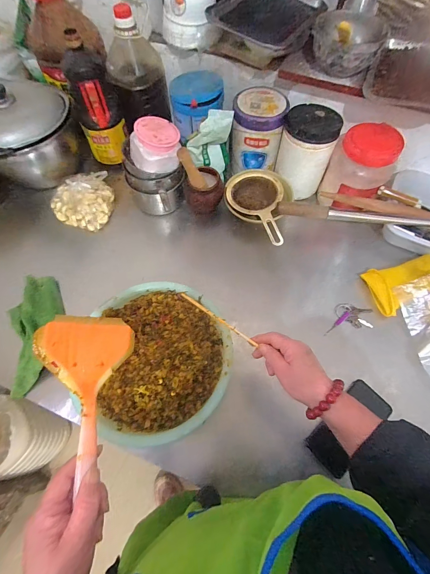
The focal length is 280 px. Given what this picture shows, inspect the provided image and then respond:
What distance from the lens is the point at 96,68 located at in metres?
0.603

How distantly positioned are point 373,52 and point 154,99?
1.705 ft

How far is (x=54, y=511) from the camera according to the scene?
25.5cm

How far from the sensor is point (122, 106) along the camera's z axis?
0.740 meters

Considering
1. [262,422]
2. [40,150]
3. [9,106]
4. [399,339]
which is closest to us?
[262,422]

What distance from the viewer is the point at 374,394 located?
524 mm

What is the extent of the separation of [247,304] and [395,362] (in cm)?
32.8

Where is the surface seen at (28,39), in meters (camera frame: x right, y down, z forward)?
(-0.454, -0.598, 0.697)

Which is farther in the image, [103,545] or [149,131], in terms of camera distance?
[103,545]

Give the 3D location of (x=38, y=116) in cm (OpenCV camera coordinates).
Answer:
(-39.9, -38.4, 64.3)

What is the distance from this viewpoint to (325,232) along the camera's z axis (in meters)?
0.766

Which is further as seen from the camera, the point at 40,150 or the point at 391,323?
the point at 40,150

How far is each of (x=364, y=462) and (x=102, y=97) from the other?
34.34 inches

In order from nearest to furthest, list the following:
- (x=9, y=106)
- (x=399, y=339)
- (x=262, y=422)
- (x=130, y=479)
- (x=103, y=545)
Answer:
(x=262, y=422) < (x=399, y=339) < (x=9, y=106) < (x=103, y=545) < (x=130, y=479)

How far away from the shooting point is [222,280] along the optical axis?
0.667 metres

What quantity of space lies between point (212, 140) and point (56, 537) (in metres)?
0.713

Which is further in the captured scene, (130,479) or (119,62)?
(130,479)

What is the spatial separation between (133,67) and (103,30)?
188 mm

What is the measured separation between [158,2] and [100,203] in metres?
0.521

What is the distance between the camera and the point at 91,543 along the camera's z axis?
0.254 metres

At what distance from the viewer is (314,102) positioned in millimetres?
669

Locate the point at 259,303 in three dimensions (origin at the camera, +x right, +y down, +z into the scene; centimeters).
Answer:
(10.3, 4.1, 64.4)

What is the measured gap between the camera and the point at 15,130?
620mm
